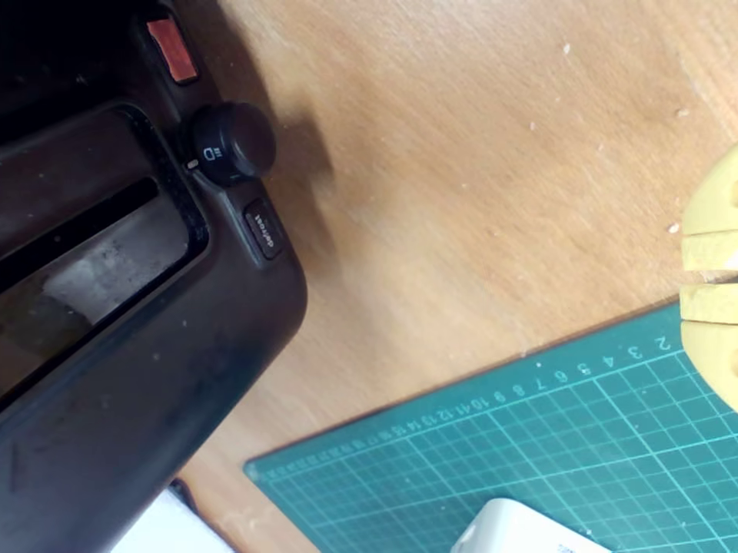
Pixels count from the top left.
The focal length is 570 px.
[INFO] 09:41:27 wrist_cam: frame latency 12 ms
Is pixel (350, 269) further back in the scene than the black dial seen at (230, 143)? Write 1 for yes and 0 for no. 1
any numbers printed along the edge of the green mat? Yes, there are.
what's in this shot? A black toaster sits on a wooden surface next to a green cutting mat, with part of a white object at the bottom and pale yellow gripper fingers at the right edge.
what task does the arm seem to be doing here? Possibly operating the toaster's controls
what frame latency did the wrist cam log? The wrist cam logged a frame latency of 12 ms.
